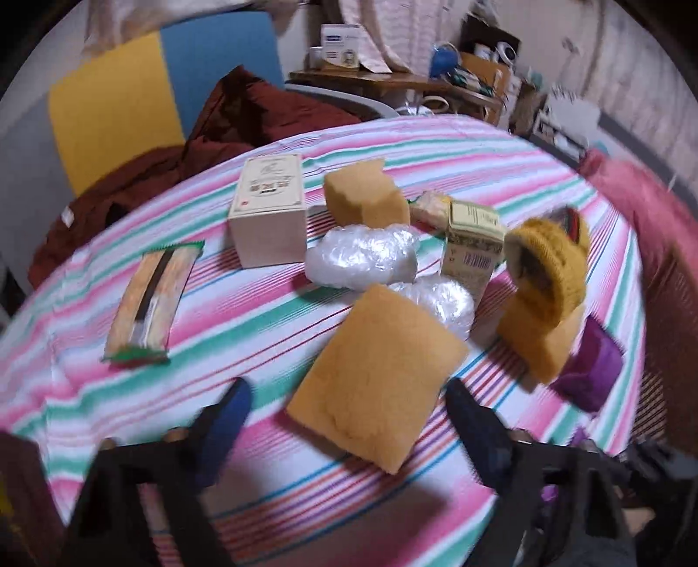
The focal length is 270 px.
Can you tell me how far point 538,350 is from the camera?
5.13 inches

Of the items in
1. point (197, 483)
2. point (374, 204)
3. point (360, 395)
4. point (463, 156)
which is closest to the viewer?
point (197, 483)

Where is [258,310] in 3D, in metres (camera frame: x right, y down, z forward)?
(-0.059, 0.004, 0.171)

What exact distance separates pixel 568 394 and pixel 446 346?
12.9 centimetres

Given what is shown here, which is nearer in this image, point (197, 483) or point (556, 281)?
point (197, 483)

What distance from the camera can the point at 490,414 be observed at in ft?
0.254

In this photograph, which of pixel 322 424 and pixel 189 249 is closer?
pixel 322 424

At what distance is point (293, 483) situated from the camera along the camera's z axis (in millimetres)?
111

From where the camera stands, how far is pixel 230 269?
0.191 metres

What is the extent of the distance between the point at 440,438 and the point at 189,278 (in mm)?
206

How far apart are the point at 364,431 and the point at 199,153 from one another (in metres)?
0.497

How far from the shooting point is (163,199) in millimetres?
252

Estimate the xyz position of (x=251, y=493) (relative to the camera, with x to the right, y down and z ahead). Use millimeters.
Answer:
(-49, 96, 105)

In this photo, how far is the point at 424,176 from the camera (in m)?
0.285

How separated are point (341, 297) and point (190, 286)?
0.117 metres

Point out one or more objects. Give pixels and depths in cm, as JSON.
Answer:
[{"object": "yellow sponge", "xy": [375, 384], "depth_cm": 10.3}, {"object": "round table", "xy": [271, 332], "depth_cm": 16.2}, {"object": "beige box", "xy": [268, 210], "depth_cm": 15.9}, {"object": "snack bar", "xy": [153, 297], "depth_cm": 14.3}]

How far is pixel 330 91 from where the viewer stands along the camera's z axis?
0.602 meters

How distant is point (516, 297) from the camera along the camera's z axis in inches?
5.64
